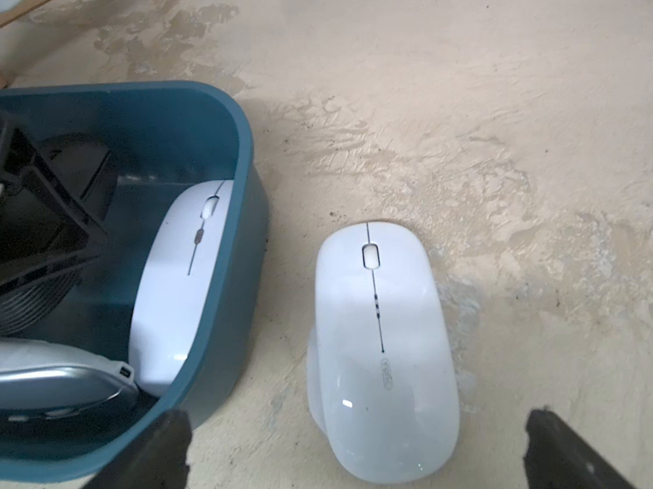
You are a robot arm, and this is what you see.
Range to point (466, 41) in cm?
about 26.6cm
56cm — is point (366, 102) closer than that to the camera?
yep
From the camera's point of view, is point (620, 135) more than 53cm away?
nope
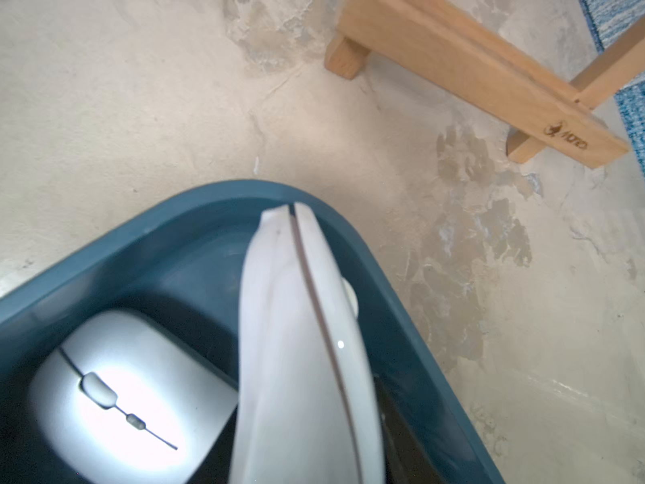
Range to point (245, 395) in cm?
about 6.2cm
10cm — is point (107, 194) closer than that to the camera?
nope
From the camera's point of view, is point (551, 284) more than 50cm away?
nope
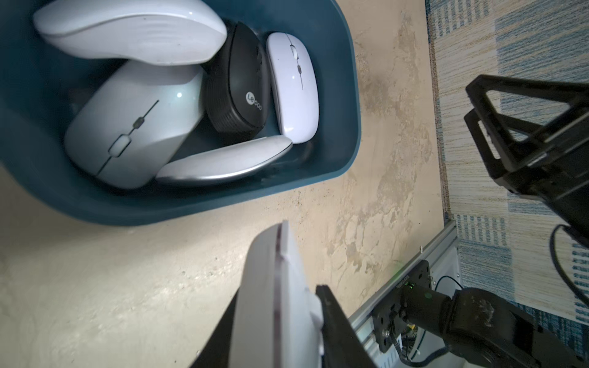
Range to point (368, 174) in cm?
about 32.9cm
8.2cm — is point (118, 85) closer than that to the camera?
nope
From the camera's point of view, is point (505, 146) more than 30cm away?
nope
